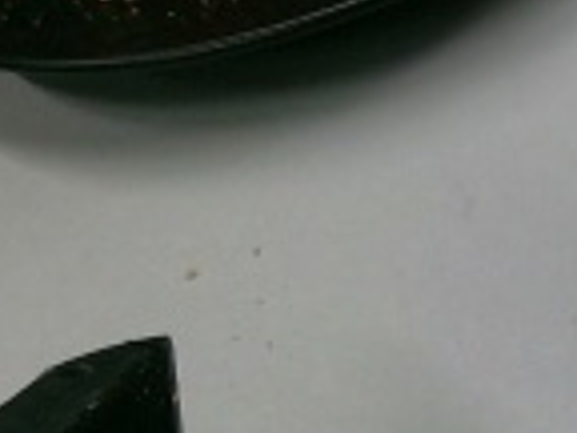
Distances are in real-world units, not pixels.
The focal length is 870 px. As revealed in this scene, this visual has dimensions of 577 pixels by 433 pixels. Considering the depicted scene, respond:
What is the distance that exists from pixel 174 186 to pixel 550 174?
0.08 meters

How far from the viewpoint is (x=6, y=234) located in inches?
7.58

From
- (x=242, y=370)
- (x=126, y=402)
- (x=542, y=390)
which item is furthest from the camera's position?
(x=242, y=370)

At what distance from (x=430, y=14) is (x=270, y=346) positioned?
89 millimetres

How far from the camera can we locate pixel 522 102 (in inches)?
6.63

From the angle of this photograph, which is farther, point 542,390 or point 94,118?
point 94,118

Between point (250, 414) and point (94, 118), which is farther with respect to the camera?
point (94, 118)

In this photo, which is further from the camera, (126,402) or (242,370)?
(242,370)

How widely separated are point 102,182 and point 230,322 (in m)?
0.05

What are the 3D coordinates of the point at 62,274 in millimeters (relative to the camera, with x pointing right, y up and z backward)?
(-41, -12, -178)

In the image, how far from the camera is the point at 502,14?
18.9cm

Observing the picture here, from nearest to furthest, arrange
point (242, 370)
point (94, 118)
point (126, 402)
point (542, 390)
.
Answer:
point (126, 402) → point (542, 390) → point (242, 370) → point (94, 118)

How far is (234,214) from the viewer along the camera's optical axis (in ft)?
0.57

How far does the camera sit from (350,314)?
0.15 meters

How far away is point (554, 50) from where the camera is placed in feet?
0.57

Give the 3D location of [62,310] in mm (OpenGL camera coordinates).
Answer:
(-40, -18, -172)

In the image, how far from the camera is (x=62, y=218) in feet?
0.62

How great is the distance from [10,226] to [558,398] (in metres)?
0.12

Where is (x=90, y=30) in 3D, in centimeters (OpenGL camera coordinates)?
(-3.8, 3.7, -19.6)

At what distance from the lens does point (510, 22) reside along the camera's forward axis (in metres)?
0.19

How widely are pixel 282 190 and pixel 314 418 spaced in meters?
0.05

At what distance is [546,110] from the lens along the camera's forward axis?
0.16m
